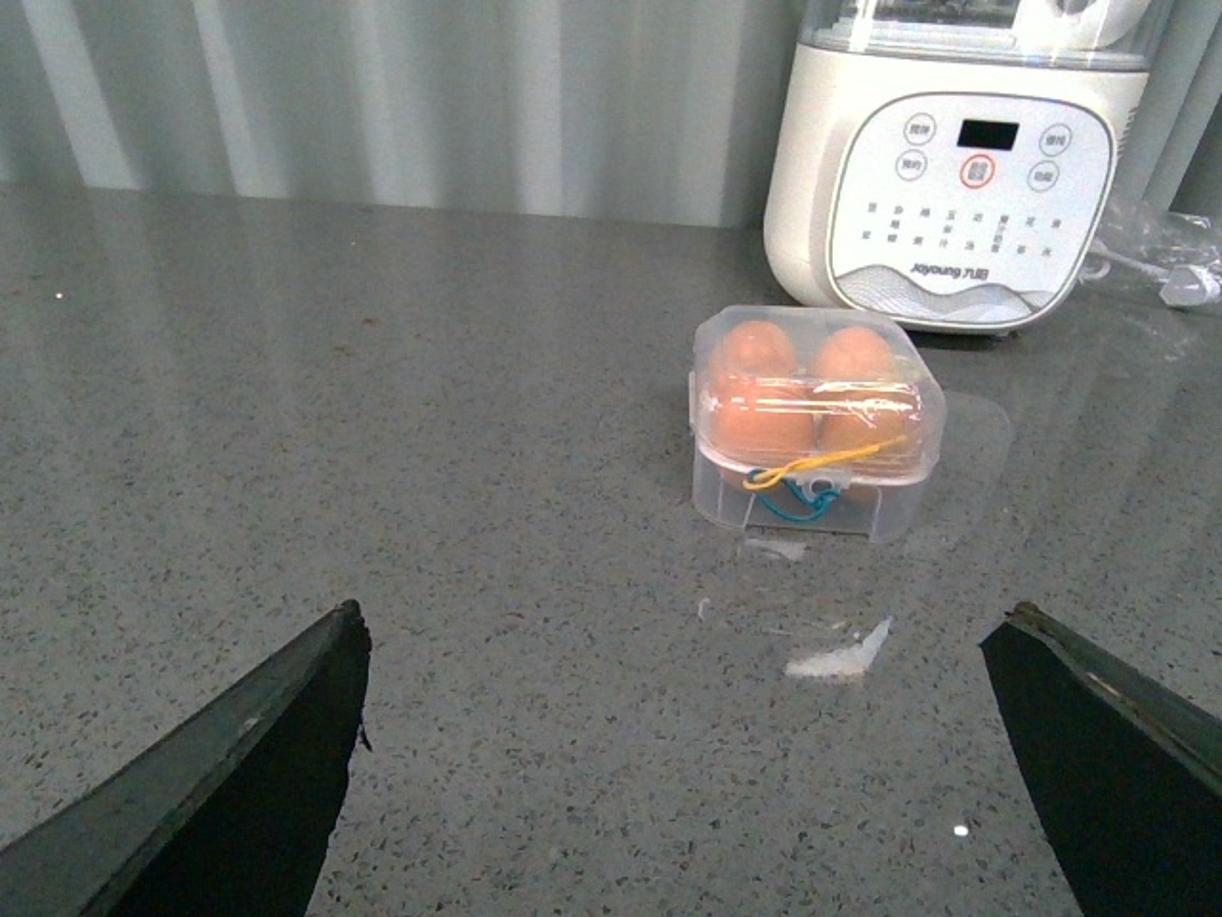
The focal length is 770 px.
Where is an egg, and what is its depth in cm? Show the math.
Location: (757, 348)
Opposite edges: (717, 345), (794, 350)
Size in the image = √((794 - 717)² + (350 - 345)²) = 77 px
True size ≈ 3.4 cm
Depth = focal length · true size / size in the image = 770 · 3.4 / 77 = 34.0 cm
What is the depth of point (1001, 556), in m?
0.314
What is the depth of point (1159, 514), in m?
0.346
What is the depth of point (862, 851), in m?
0.201
